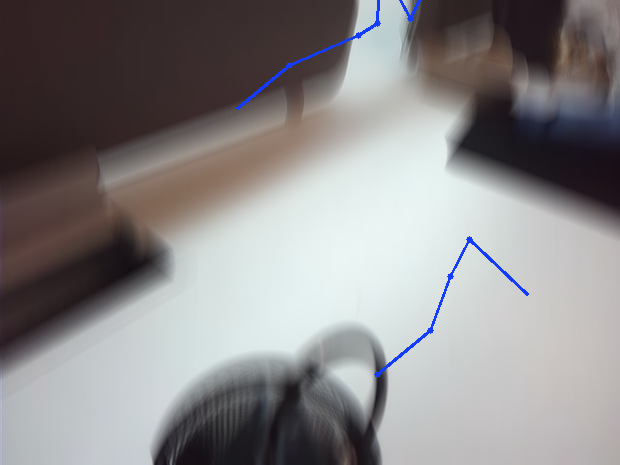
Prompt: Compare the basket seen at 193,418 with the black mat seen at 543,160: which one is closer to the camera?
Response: the basket

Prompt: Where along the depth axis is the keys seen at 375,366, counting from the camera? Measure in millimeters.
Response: 321 mm

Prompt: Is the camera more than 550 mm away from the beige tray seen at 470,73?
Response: yes

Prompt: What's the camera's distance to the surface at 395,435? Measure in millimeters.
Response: 292 mm

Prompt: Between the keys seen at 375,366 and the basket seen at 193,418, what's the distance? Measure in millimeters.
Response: 165 mm

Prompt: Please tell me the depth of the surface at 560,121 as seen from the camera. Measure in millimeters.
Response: 646 mm

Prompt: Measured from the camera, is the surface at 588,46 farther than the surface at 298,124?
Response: yes

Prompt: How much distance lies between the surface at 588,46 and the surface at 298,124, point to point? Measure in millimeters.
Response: 697 mm

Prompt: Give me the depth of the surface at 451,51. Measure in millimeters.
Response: 830 mm

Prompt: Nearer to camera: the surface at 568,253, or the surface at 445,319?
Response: the surface at 445,319

